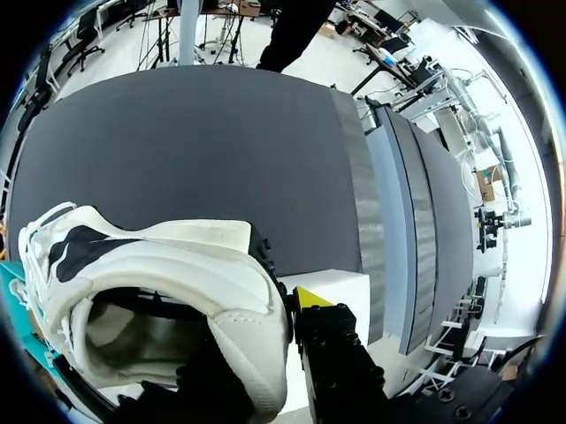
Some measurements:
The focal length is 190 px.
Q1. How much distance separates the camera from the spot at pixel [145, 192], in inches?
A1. 13.6 in

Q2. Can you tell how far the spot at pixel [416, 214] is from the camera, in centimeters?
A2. 67.4 cm

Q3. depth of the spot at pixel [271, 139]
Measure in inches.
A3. 18.7 in

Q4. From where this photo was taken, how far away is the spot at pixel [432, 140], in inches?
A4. 36.8 in

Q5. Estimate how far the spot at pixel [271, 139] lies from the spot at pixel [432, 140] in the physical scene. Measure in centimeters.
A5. 126.1 cm

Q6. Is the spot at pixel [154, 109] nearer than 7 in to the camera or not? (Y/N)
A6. N

